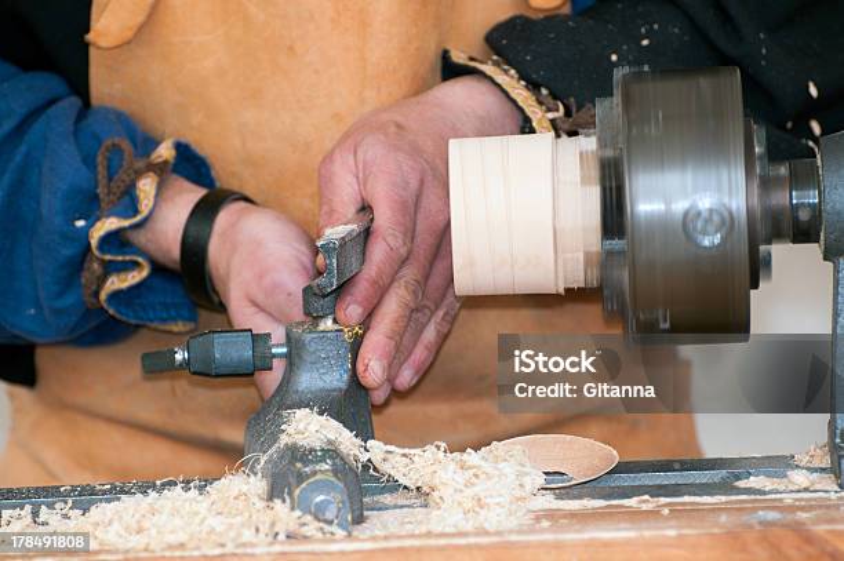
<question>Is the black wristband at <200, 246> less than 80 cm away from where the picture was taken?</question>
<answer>no</answer>
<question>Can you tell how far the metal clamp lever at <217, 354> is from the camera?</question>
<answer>It's 88.0 cm away.</answer>
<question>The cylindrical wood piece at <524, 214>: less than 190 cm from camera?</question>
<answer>yes</answer>
